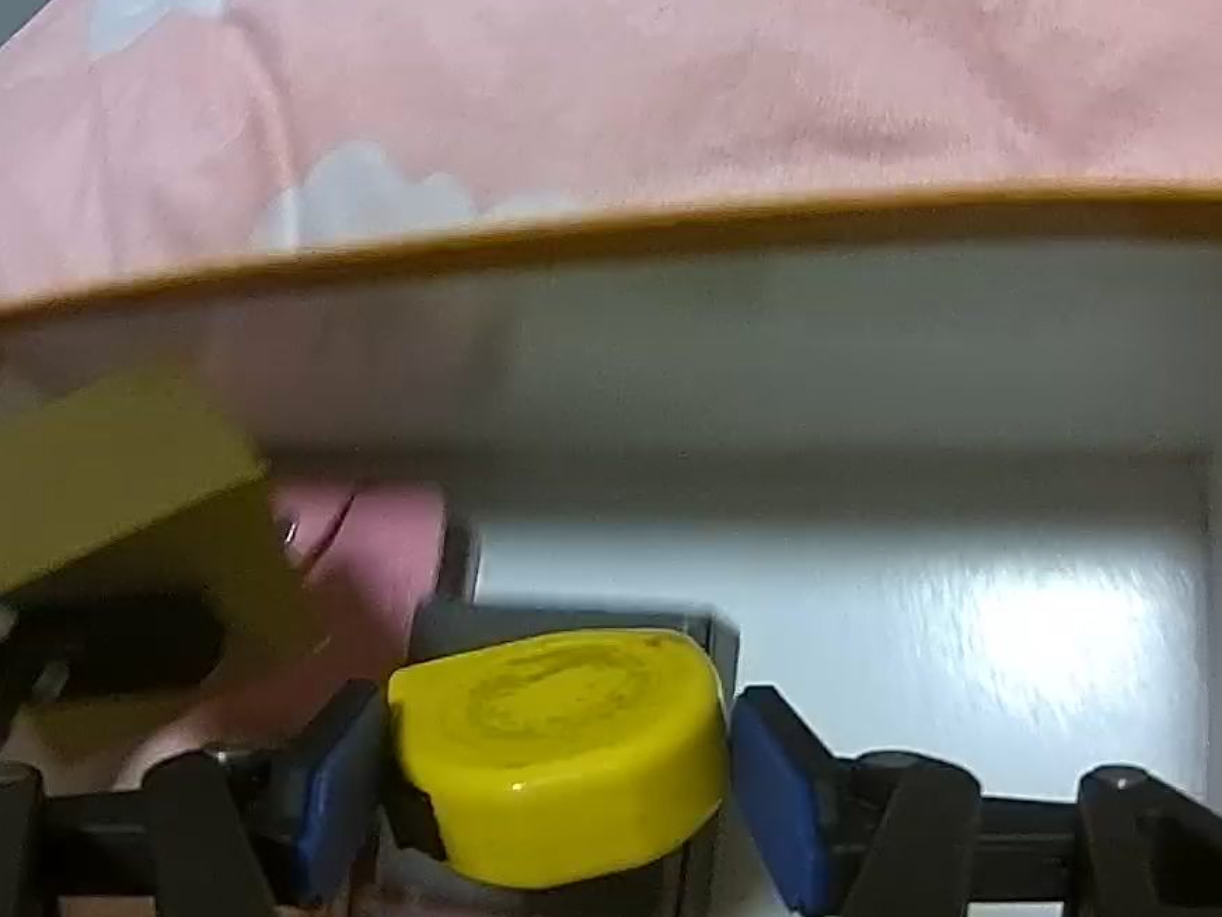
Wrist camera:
Query: What are the coordinates, in centimeters, of the yellow tape measure in a camera-centered frame with axes x right, y down, z forward?
Result: (0.0, 3.4, 12.0)
